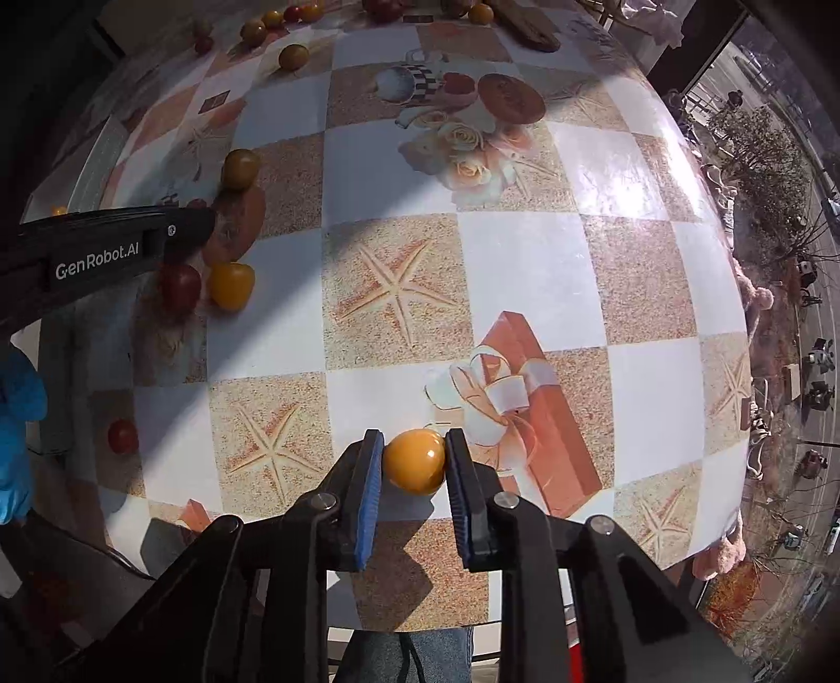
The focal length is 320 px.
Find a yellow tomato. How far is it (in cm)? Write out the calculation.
Position in the image: (414, 461)
Endpoints: (414, 428), (414, 495)
Size in pixels = 495 − 428 = 67 px
True size ≈ 2.4 cm
Depth = focal length × true size / size in pixels = 320 × 2.4 / 67 = 11.5 cm
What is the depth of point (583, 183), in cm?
13.3
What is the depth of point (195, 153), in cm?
14.6
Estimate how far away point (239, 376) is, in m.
0.133
